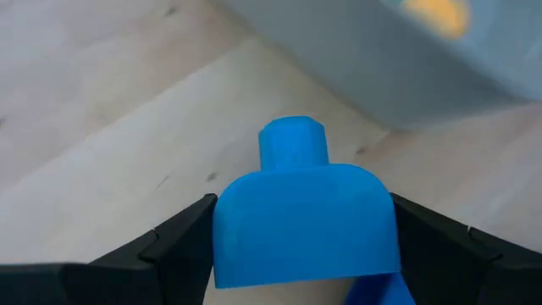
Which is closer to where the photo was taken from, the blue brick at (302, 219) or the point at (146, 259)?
The point at (146, 259) is closest.
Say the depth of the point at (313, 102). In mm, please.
160 mm from the camera.
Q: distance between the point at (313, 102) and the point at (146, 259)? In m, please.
Best guess: 0.12 m.
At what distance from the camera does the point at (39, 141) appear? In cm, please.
Somewhere near 15 cm.
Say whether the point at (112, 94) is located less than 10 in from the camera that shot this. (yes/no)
Yes.
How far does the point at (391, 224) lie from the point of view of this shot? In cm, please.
Estimated at 9 cm.
